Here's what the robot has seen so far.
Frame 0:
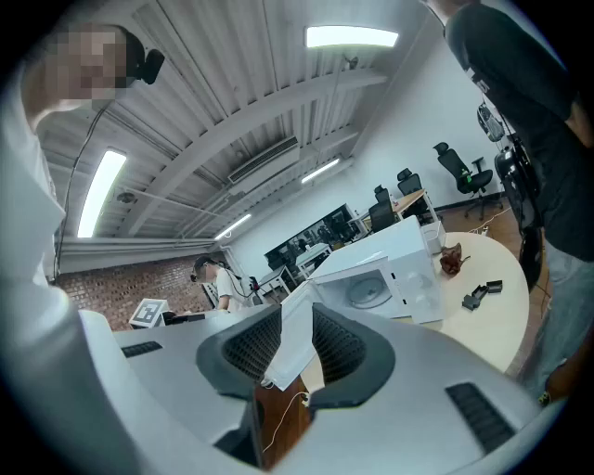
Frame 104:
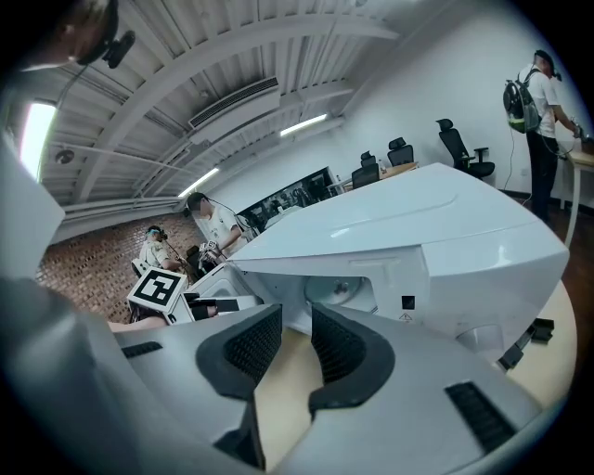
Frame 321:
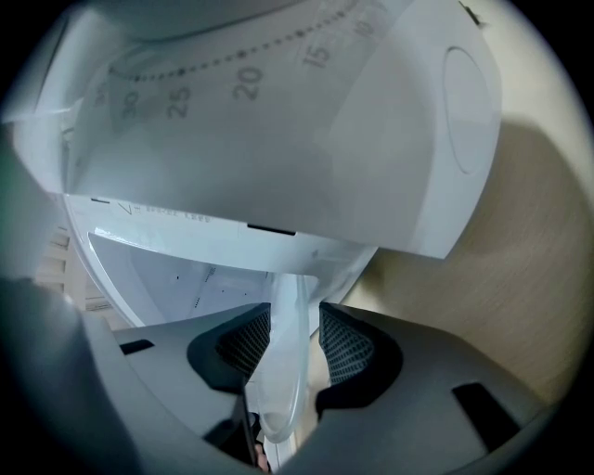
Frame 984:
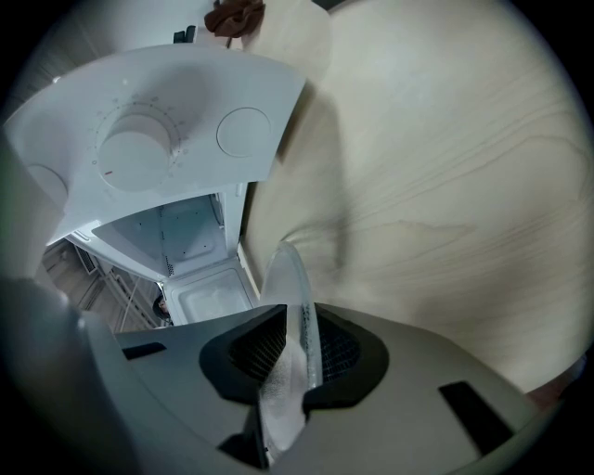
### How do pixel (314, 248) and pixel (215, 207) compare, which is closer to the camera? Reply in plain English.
I'd say pixel (314, 248).

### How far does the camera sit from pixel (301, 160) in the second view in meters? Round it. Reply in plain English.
I'd estimate 3.9 metres.

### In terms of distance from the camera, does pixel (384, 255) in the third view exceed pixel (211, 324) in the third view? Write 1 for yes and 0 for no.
1

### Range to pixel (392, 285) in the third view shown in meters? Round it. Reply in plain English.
0.1 metres or so.

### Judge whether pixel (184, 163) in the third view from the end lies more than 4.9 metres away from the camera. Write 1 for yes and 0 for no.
0

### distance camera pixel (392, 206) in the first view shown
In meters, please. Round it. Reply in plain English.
Depth: 1.8 metres.

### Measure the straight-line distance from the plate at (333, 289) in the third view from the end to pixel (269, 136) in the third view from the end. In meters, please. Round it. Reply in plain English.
Roughly 4.3 metres.

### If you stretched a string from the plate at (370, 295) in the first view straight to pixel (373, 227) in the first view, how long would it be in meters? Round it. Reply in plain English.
I get 1.9 metres.

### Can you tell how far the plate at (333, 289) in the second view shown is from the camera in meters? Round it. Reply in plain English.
The plate at (333, 289) in the second view shown sits about 0.4 metres away.

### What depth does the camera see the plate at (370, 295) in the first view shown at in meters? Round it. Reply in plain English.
Its depth is about 0.5 metres.

